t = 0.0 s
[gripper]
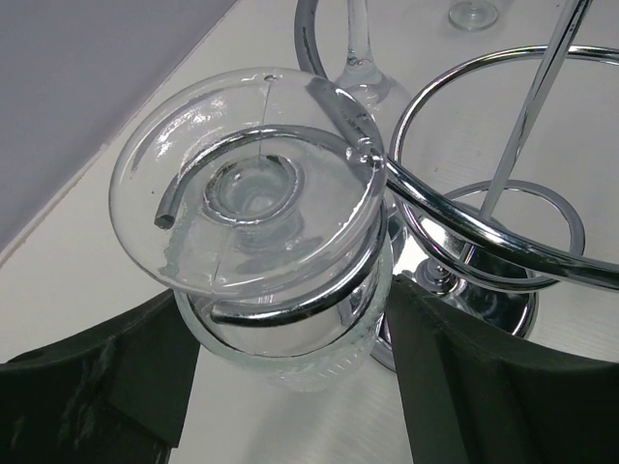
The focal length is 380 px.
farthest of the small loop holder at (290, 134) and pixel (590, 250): Pixel (590, 250)
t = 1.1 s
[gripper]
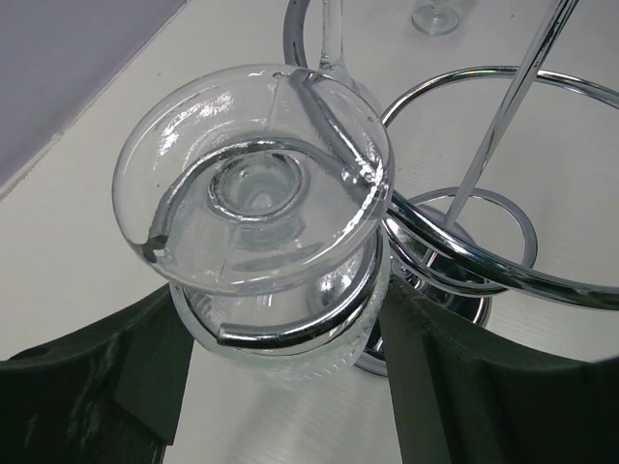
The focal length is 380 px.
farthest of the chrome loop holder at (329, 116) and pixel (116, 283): Pixel (116, 283)
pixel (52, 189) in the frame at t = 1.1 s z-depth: 38 centimetres
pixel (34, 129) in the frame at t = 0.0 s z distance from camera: 37 centimetres
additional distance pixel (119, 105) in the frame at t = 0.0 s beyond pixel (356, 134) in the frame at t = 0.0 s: 36 centimetres
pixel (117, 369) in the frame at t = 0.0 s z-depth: 8 centimetres
